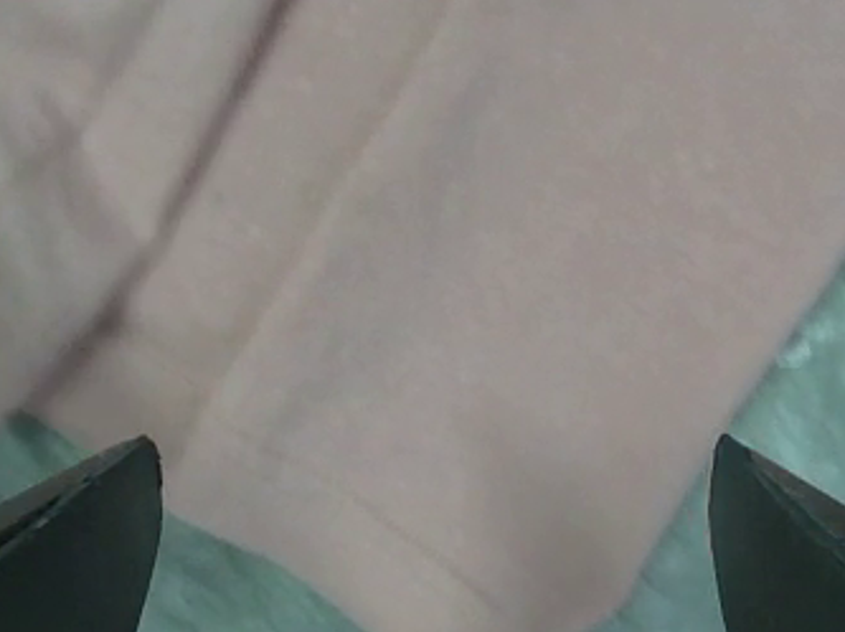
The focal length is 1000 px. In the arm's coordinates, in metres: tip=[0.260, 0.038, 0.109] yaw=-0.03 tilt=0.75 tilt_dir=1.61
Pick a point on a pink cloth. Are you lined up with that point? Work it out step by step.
Pink cloth: at (384, 125)
Where the gripper would land if lowered vertically: (473, 363)
Offset right in the picture ≈ -0.022 m
Offset up in the picture ≈ 0.058 m
Picture right, in the arm's axes = (cos(yaw), sin(yaw)) = (cos(-0.03), sin(-0.03)) = (1.000, -0.030)
Picture up, in the arm's axes = (-sin(yaw), cos(yaw)) = (0.030, 1.000)
Move = offset right × picture right + offset up × picture up = -0.022 × (1.000, -0.030) + 0.058 × (0.030, 1.000) = (-0.020, 0.059) m
Goal = tip + move = (0.260, 0.038) + (-0.020, 0.059) = (0.240, 0.097) m
Distance to move = √((-0.020)² + 0.059²) = 0.062 m
Lined up (within 0.02 m)? 0.062 ≥ 0.02, so no
